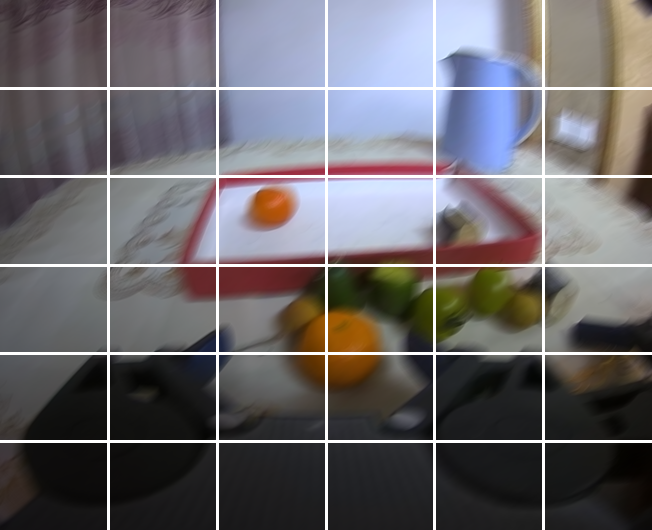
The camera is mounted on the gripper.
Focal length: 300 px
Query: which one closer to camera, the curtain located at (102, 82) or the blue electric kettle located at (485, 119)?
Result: I'd say the blue electric kettle.
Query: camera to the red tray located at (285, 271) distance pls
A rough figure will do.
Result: Around 21 cm.
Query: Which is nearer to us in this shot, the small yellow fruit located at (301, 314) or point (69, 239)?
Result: The small yellow fruit located at (301, 314) sits closer.
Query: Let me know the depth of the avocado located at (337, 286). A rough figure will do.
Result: It's roughly 19 cm from the lens.
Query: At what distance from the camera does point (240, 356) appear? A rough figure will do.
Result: Roughly 17 cm from the viewpoint.
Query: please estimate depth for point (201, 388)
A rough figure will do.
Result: That's 7 cm.
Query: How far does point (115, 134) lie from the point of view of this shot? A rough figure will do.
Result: Point (115, 134) sits about 78 cm away.
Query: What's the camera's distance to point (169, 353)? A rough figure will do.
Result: Looks like 9 cm.
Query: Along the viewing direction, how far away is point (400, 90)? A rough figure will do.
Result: Roughly 101 cm from the viewpoint.
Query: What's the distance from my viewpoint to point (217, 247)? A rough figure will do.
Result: Depth: 28 cm.
